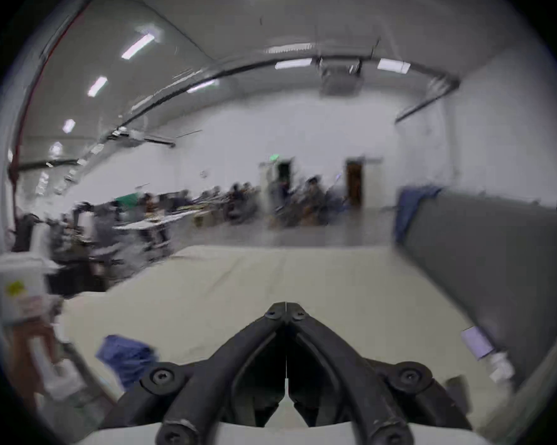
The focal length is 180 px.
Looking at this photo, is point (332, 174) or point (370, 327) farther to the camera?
point (332, 174)

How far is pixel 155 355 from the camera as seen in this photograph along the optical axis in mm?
425

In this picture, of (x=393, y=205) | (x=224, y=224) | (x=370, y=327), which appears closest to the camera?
(x=370, y=327)

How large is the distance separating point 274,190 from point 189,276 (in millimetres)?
3479

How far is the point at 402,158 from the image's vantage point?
240.99 inches

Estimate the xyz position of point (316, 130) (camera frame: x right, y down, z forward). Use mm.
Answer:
(1542, -3806, 6650)

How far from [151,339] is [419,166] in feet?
30.14

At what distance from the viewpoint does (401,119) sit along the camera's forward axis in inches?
205.48

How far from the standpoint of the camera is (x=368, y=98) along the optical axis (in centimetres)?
583.9

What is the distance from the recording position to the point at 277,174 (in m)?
7.33

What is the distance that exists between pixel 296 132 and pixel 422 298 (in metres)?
7.44

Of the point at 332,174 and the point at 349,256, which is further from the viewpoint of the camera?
the point at 332,174

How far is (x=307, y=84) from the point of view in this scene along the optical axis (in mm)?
5996

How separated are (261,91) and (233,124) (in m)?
1.98

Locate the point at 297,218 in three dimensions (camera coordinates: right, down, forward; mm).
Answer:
(481, -95, 4615)

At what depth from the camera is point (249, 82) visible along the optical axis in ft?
18.43

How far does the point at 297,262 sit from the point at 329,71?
3994 mm

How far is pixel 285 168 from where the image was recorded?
7.22m

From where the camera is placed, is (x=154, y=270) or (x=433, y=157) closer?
(x=154, y=270)

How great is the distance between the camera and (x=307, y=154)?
6933mm

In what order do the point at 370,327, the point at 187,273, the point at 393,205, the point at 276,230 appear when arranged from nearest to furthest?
the point at 370,327 → the point at 187,273 → the point at 276,230 → the point at 393,205

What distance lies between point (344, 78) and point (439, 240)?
12.676 feet

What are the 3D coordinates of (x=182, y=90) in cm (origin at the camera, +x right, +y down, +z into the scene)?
(-238.2, -325.7, 319.1)
